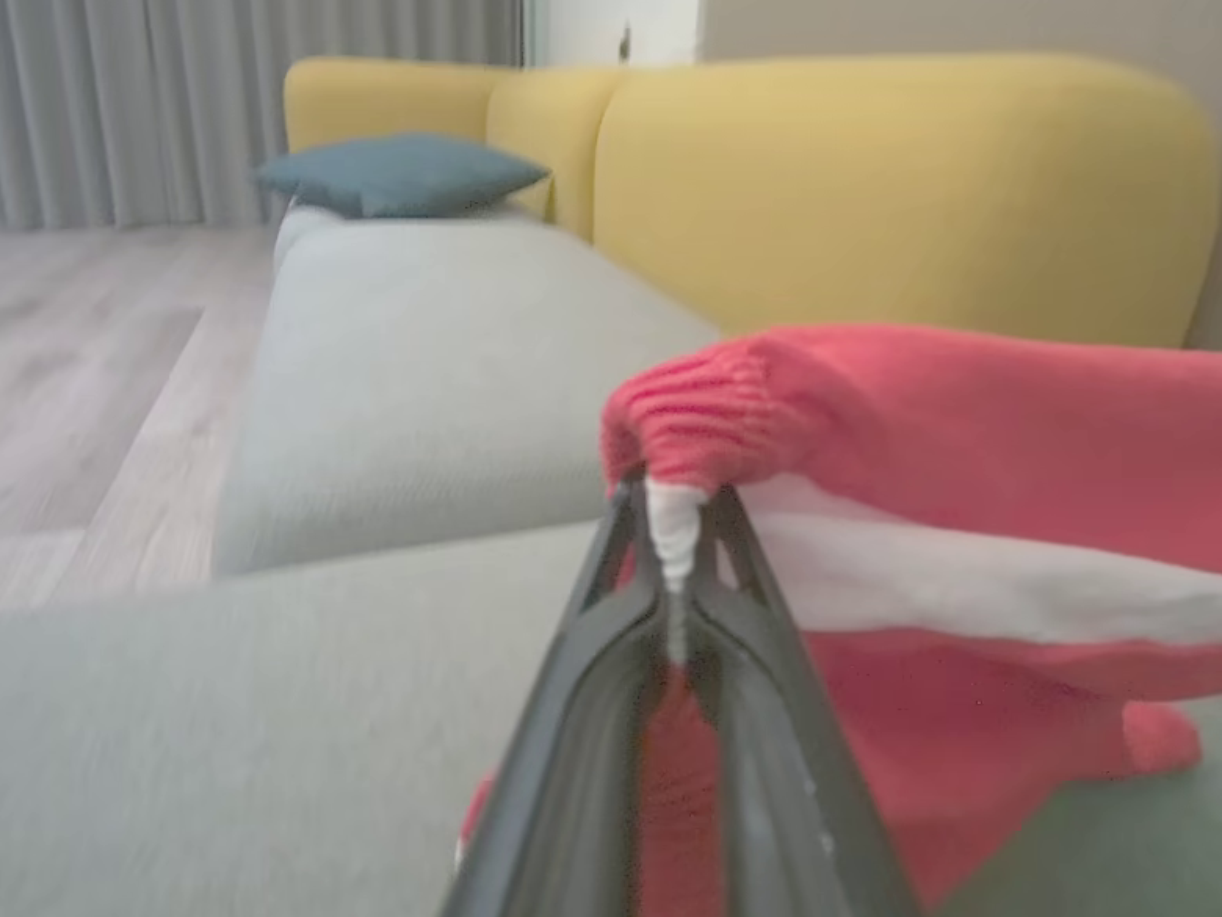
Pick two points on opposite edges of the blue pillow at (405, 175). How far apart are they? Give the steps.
Physical size ≈ 63.3 cm
Edge pixels: (256, 175), (545, 175)
Size in the image = 545 − 256 = 289 px
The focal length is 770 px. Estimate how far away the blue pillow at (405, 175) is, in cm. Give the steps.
Depth = focal length × physical size / size in the image = 770 × 63.3 / 289 = 168.7 cm
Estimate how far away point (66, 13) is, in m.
2.768
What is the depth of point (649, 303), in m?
1.048
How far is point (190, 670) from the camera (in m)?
0.328
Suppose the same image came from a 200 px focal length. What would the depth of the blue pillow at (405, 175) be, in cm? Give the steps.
Depth = focal length × physical size / size in the image = 200 × 63.3 / 289 = 43.8 cm
